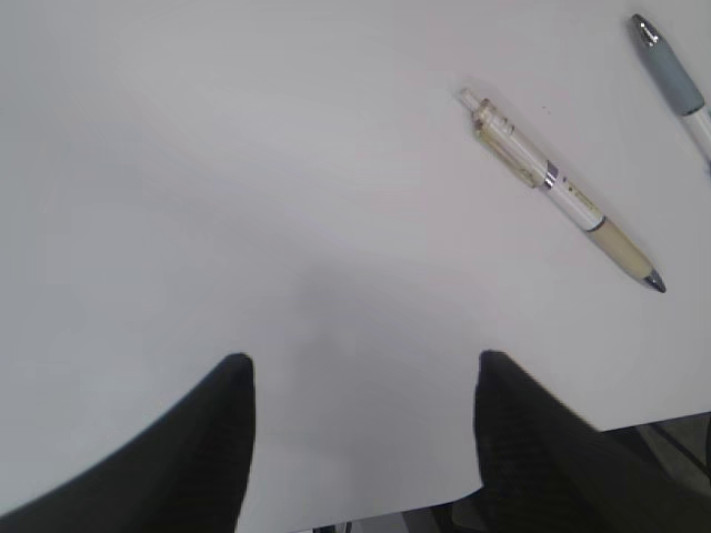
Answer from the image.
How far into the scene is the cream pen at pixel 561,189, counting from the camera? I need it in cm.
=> 27cm
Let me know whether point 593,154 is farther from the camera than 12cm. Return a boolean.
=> true
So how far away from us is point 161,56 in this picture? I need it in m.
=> 0.24m
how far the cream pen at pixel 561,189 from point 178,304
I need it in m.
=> 0.19m
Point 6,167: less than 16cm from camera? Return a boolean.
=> false
